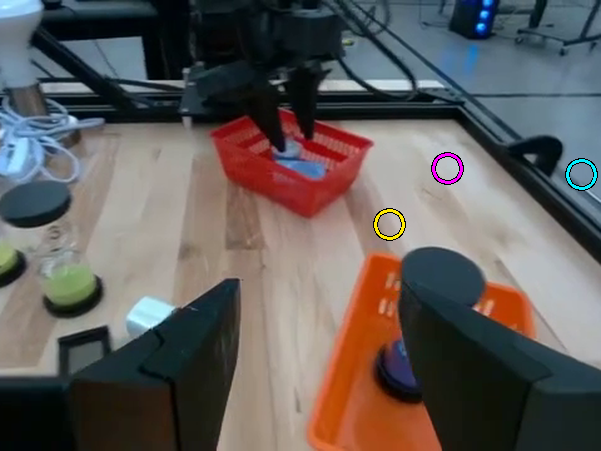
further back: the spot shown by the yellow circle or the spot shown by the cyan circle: the spot shown by the cyan circle
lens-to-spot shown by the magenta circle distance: 53.2 cm
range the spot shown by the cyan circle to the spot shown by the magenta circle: 230.6 cm
